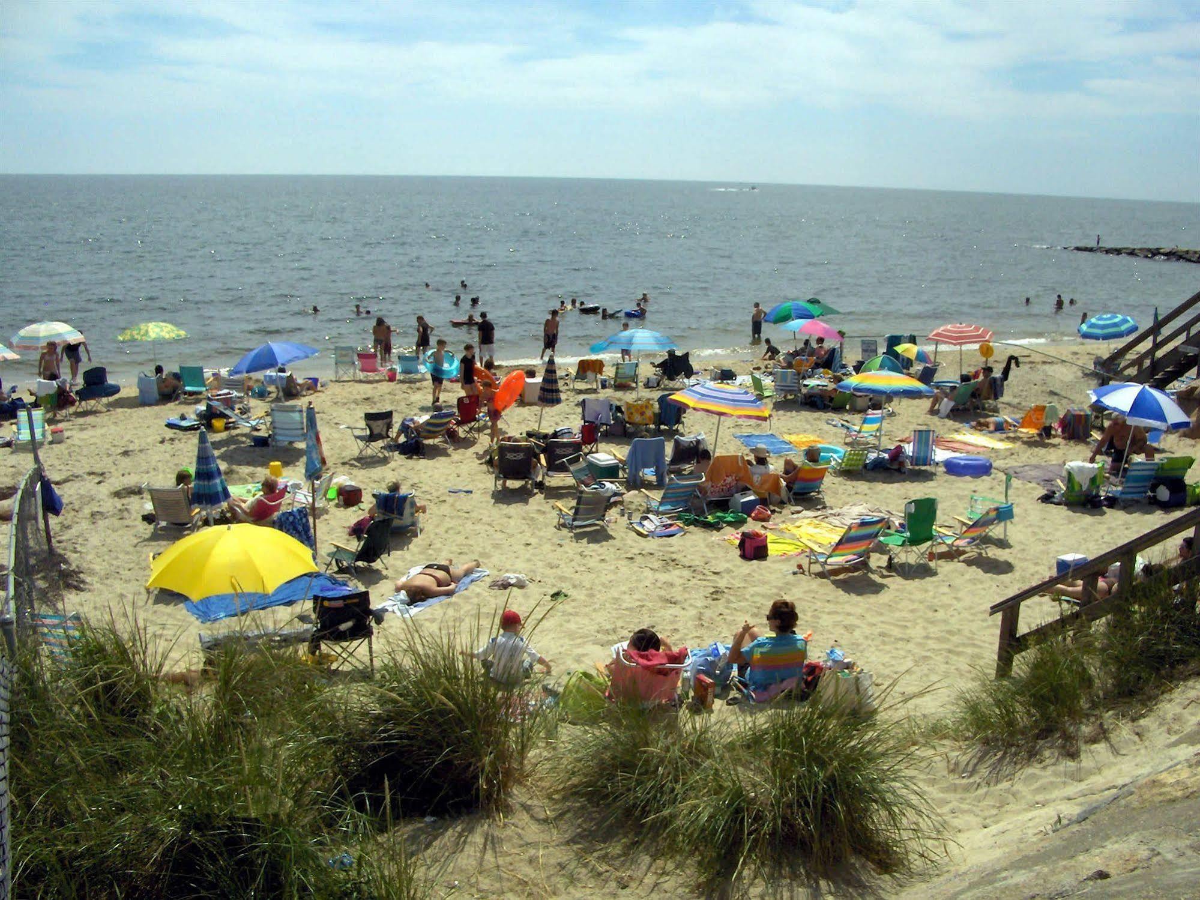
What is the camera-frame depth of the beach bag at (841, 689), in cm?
528.9
